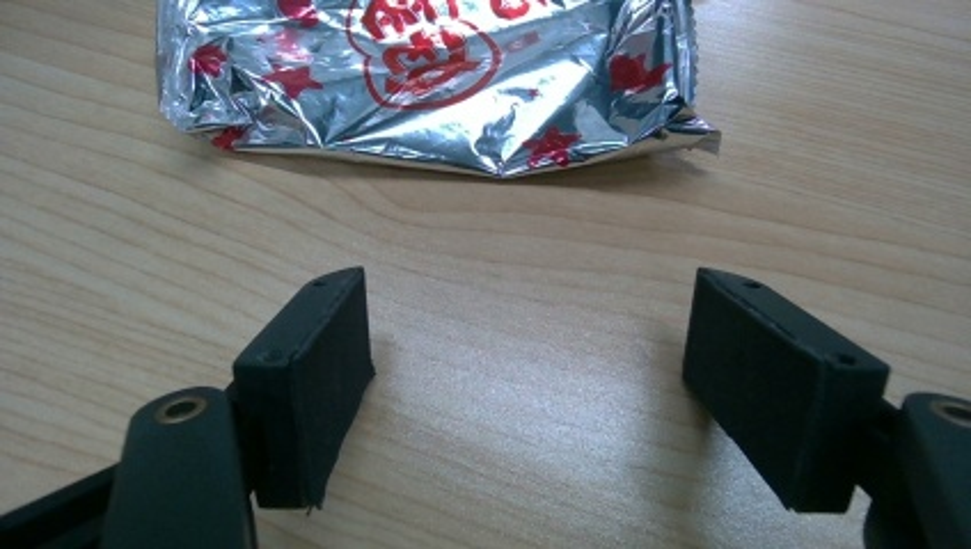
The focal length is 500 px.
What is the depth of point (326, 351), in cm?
7.1
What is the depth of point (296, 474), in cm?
6.5
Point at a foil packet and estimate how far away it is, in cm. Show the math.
Pixel: (504, 88)
Edge pixels: (159, 88), (695, 88)
Apparent size = 695 - 159 = 536 px
True size ~ 14.2 cm
Distance = focal length * true size / apparent size = 500 * 14.2 / 536 = 13.2 cm
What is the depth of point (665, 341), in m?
0.11
